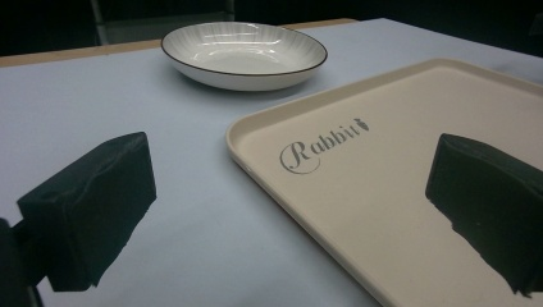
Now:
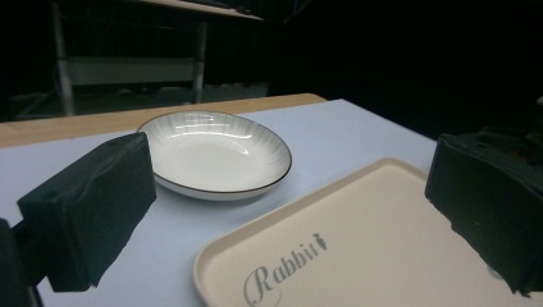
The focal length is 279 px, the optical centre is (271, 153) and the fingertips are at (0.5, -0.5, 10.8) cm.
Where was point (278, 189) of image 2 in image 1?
[314, 86]
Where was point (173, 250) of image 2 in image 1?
[206, 128]
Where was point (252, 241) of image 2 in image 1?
[288, 122]
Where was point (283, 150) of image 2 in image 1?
[318, 48]
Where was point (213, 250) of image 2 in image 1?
[246, 124]
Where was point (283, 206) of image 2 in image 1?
[319, 93]
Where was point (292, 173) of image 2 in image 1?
[329, 74]
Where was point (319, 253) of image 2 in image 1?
[360, 133]
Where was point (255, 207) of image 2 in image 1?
[290, 97]
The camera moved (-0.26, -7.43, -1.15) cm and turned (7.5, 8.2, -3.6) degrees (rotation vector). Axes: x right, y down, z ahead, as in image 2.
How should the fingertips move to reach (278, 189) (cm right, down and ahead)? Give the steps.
Same point in image 1: (314, 86)
Lens distortion: small
Corrected for the turn = (314, 86) rotated by (-7.5, -8.2, 3.6) degrees = (276, 126)
Parallax in y = 126 - 189 = -63 px
Pixels from centre = 126 - 153 = -27 px
Depth = (focal length × move down - pixels from centre × move ahead) / parallax = (279 × (-7.43) - (-27) × (-1.15)) / (-63) = (-2072.97 - 31.05) / (-63) = -2104.02 / (-63) = 33.4 cm
Right of the camera = (x - centre x) × depth / focal length = (278 - 271) × 33.4 / 279 = 0.8 cm
Down from the camera = (y - centre y) × depth / focal length = (189 - 153) × 33.4 / 279 = 4.3 cm
From the fingertips = (right, down, depth) - fingertips = (0.8, 4.3, 33.4) - (0.5, -0.5, 10.8) = (0.3, 4.8, 22.6) cm
Is that point where the fingertips would close? no
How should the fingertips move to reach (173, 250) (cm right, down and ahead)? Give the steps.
Same point in image 1: (206, 128)
Lens distortion: small
Corrected for the turn = (206, 128) rotated by (-7.5, -8.2, 3.6) degrees = (163, 159)
Parallax in y = 159 - 250 = -91 px
Pixels from centre = 159 - 153 = 6 px
Depth = (focal length × move down - pixels from centre × move ahead) / parallax = (279 × (-7.43) - 6 × (-1.15)) / (-91) = (-2072.97 - (-6.9)) / (-91) = -2066.07 / (-91) = 22.7 cm
Right of the camera = (x - centre x) × depth / focal length = (173 - 271) × 22.7 / 279 = -8.0 cm
Down from the camera = (y - centre y) × depth / focal length = (250 - 153) × 22.7 / 279 = 7.9 cm
From the fingertips = (right, down, depth) - fingertips = (-8.0, 7.9, 22.7) - (0.5, -0.5, 10.8) = (-8.5, 8.4, 11.9) cm
Is that point where the fingertips would close? no
